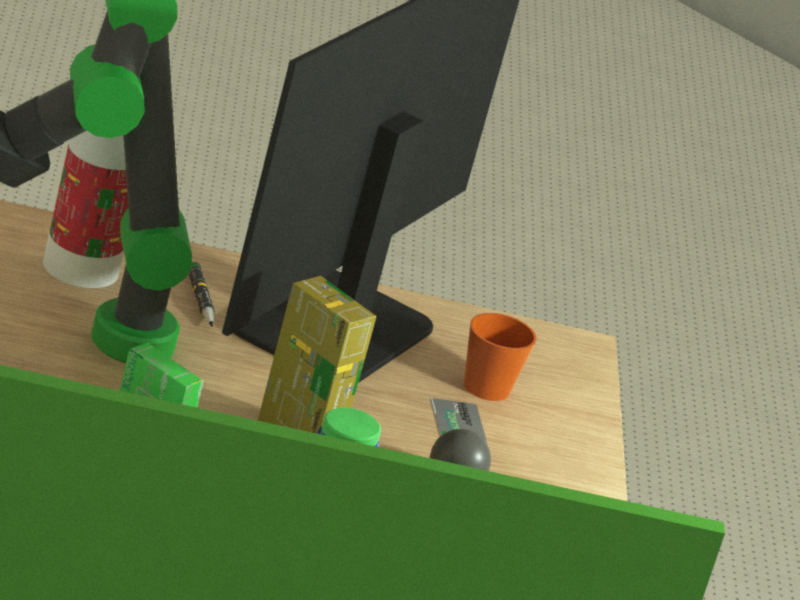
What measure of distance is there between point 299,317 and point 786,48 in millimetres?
3537

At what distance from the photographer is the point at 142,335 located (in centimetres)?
375.5

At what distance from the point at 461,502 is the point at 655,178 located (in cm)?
320.1

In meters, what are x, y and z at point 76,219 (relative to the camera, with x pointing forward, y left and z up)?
(3.847, 0.364, 0.090)

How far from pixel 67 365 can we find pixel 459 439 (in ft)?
1.44

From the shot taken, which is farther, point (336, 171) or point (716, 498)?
point (716, 498)

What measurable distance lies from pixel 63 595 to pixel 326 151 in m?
0.63

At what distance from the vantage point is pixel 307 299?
11.888 ft

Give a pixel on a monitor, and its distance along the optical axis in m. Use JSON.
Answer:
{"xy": [367, 161], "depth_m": 3.801}

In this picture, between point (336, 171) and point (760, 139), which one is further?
point (760, 139)

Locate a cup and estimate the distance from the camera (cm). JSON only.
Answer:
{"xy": [496, 355], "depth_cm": 384.5}

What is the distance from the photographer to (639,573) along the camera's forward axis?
129.50 inches

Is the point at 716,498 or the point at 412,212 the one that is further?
the point at 716,498

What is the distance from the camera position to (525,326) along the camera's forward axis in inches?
153.35

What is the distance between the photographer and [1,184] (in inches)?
144.83

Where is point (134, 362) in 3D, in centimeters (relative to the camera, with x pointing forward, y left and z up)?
(365.7, 28.4, -6.7)

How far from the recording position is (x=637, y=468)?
17.922ft

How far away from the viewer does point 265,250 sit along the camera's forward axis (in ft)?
12.01

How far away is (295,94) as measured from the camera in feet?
11.65
